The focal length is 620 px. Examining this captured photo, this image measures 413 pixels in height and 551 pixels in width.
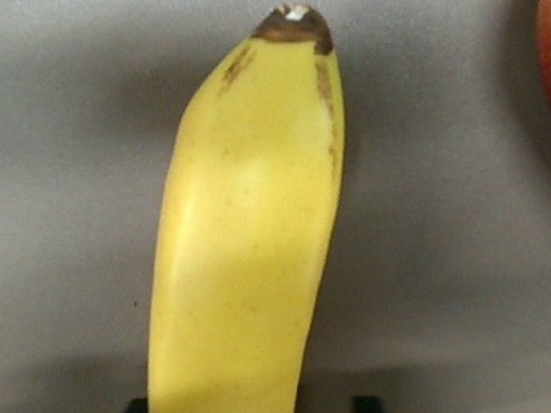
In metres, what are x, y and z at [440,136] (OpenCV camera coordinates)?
(0.039, -0.017, 0.146)

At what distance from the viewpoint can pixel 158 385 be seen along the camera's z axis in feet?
0.409

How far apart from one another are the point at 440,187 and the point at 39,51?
9.8cm

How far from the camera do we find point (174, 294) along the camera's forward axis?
118 millimetres

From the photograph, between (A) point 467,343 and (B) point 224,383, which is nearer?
(B) point 224,383

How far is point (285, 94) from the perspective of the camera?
112 mm

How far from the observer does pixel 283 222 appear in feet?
0.378

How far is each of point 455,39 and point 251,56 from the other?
5.3 cm

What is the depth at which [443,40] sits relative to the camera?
13.9 centimetres

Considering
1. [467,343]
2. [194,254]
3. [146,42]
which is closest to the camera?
[194,254]

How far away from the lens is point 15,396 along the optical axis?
163 mm

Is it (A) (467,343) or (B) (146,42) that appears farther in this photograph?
(A) (467,343)

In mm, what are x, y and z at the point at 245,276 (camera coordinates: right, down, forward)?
(-6, 13, 116)

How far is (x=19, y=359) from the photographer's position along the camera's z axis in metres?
0.160

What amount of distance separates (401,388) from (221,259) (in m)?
0.079

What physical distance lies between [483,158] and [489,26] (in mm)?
31

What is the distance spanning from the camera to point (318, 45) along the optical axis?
0.114 meters

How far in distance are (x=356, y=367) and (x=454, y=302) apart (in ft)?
0.102

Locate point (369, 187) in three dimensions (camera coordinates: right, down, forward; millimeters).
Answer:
(23, -5, 149)

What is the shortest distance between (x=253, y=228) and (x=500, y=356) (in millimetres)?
91

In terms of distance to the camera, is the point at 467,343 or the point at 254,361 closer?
the point at 254,361

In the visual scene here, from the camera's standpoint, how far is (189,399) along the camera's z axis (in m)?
0.123

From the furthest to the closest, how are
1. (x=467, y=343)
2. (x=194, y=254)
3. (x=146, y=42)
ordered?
(x=467, y=343) > (x=146, y=42) > (x=194, y=254)
